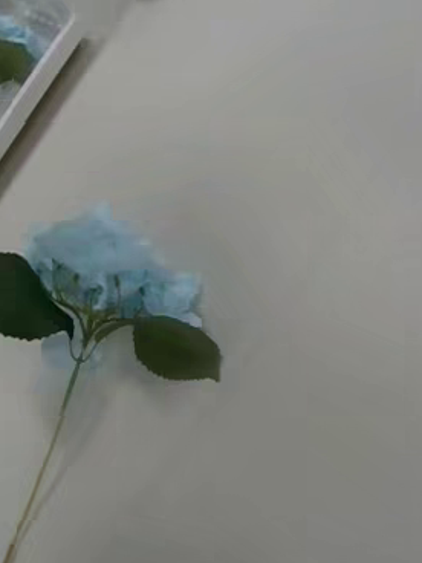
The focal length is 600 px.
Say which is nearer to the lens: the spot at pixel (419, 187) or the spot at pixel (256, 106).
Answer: spot at pixel (419, 187)
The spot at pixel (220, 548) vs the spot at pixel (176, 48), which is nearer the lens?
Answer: spot at pixel (220, 548)
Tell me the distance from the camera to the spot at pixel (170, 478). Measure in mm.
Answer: 413
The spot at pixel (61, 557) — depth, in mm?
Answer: 439
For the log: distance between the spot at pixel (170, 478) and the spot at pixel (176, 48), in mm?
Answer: 412
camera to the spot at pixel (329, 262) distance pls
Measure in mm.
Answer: 411
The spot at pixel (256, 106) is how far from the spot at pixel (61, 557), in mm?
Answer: 391
